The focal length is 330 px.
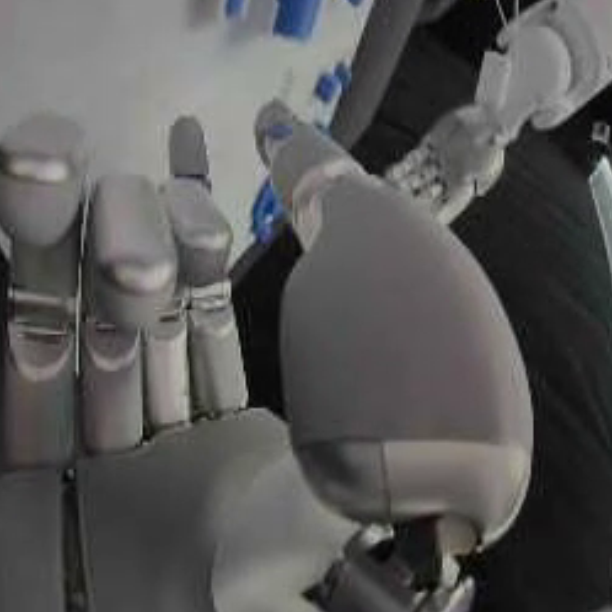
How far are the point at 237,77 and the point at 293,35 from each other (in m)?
0.044

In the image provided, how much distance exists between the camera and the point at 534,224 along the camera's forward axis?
1599 millimetres

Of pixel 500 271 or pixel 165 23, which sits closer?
pixel 165 23

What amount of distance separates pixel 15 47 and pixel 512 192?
2055mm

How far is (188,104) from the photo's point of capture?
0.148 meters

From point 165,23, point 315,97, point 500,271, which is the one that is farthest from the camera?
point 500,271

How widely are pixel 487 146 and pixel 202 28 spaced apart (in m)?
0.348

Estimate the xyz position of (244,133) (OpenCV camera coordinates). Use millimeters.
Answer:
(-43, -99, 220)

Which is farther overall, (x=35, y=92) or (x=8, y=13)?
(x=35, y=92)

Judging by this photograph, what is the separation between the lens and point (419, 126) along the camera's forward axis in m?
1.514

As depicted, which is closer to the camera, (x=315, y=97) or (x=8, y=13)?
(x=8, y=13)

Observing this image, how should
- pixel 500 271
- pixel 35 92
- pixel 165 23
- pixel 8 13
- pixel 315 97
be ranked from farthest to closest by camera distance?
1. pixel 500 271
2. pixel 315 97
3. pixel 165 23
4. pixel 35 92
5. pixel 8 13

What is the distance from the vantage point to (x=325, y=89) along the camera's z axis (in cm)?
26.8

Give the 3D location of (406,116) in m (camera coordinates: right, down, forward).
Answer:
(0.534, -0.737, 1.519)

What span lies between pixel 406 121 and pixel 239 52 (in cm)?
157.6

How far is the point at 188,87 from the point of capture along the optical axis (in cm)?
14.0

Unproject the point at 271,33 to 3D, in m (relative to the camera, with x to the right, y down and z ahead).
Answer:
(-0.017, -0.133, 0.171)

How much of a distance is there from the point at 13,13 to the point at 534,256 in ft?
6.262

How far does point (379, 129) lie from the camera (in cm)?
141.1

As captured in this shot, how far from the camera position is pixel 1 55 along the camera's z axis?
0.055m

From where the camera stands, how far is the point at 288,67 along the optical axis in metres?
0.215

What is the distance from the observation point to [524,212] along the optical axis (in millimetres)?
1606

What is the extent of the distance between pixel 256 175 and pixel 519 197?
188.6 cm
